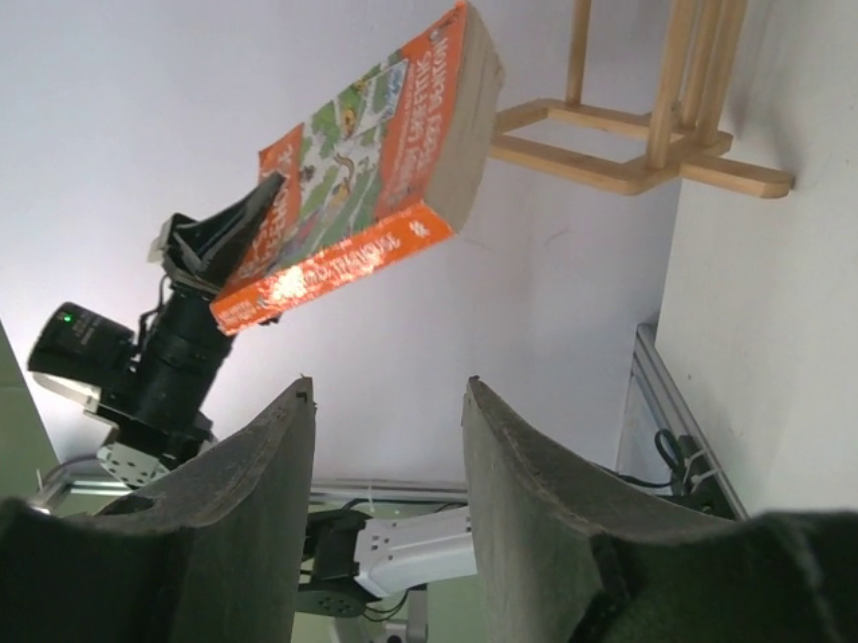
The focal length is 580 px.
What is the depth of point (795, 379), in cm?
38.3
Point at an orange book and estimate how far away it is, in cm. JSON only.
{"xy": [381, 161], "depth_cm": 28.4}
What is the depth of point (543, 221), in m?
0.702
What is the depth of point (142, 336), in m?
0.422
